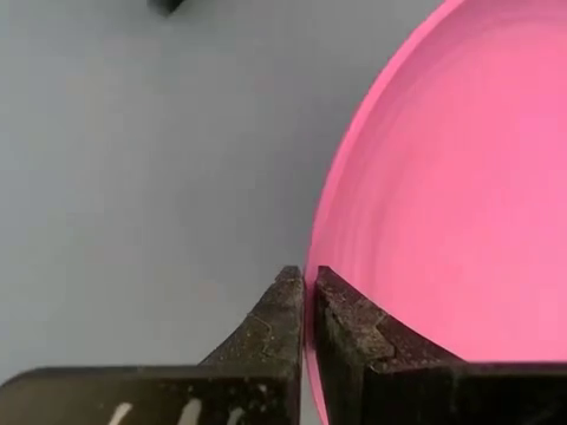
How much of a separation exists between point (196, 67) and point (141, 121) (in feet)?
0.122

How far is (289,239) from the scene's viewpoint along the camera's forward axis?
8.38 inches

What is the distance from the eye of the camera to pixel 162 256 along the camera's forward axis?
190mm

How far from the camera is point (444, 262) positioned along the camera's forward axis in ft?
0.462

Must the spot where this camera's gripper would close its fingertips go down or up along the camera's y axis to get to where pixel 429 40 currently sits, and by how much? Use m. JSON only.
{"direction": "up", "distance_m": 0.070}

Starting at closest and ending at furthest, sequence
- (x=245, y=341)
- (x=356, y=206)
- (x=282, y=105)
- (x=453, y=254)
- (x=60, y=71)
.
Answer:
(x=245, y=341)
(x=356, y=206)
(x=453, y=254)
(x=60, y=71)
(x=282, y=105)

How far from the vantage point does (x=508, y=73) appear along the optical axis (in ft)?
0.427

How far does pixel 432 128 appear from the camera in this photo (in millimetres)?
125

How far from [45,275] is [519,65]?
0.209m

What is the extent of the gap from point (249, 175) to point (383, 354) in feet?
0.498

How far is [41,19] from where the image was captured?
0.160 metres

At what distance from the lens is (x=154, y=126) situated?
18.1 cm

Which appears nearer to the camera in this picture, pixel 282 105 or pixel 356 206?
pixel 356 206

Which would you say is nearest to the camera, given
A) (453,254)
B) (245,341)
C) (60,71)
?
(245,341)

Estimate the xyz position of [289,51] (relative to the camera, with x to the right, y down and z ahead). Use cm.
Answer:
(0.3, -8.4, 20.0)

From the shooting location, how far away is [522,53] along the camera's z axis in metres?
0.128

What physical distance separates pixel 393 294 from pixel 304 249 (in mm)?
88

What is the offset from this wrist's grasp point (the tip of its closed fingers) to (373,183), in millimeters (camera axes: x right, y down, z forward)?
(20, -29, 10)

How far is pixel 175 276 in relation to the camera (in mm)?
193

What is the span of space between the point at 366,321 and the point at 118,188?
0.147 metres

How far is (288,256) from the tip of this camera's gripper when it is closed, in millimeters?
105

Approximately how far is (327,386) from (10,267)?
6.16 inches

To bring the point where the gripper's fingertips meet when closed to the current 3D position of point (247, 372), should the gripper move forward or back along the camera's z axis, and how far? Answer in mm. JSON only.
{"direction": "back", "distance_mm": 75}

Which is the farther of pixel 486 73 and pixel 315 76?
pixel 315 76

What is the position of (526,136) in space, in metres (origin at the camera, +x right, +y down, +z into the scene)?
(0.089, -0.028, 0.141)

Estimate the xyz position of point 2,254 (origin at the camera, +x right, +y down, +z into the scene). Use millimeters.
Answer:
(-124, 19, 165)
